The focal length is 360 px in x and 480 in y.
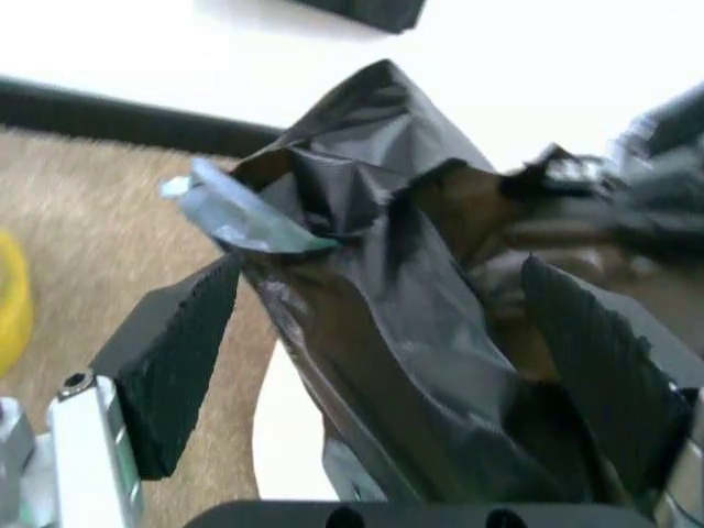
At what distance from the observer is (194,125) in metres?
0.50

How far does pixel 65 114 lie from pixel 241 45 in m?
0.22

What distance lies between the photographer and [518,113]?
0.67m

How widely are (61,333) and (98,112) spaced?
0.715 feet

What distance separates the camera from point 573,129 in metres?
0.59

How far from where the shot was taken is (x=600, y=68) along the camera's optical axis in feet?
1.83

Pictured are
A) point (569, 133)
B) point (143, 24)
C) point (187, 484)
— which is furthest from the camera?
point (569, 133)

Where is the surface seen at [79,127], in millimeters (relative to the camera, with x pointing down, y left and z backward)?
(-129, 332, -434)

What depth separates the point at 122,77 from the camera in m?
0.43

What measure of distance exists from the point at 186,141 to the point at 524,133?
0.58 meters

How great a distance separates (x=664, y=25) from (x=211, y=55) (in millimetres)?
620

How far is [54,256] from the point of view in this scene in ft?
1.20

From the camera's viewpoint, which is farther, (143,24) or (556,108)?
(556,108)

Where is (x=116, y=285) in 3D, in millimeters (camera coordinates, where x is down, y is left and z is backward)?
(15, 252, -382)

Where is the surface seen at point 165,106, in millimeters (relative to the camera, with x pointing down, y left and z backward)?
(-160, 244, -470)

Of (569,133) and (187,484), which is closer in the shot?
(187,484)

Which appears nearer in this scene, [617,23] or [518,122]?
[617,23]

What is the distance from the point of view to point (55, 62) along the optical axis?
38.9cm

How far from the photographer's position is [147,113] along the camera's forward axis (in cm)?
46.2

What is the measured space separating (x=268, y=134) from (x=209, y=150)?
9.2cm

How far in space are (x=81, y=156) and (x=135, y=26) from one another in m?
0.14

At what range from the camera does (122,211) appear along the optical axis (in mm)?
426

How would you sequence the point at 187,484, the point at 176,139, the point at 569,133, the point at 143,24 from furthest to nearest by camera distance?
the point at 569,133
the point at 176,139
the point at 143,24
the point at 187,484
